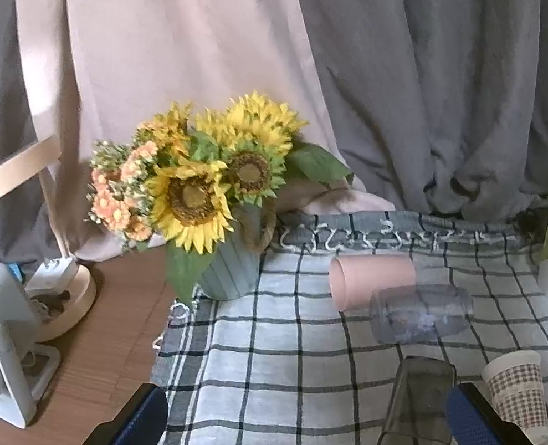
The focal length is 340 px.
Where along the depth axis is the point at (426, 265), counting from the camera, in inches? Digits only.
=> 19.4
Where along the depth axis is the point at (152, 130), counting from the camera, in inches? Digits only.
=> 13.5
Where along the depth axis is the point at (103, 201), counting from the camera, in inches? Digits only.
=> 12.7
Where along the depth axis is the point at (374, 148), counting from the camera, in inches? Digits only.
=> 21.8
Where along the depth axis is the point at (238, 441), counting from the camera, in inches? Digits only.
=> 11.3
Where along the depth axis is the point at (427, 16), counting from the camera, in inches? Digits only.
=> 14.5
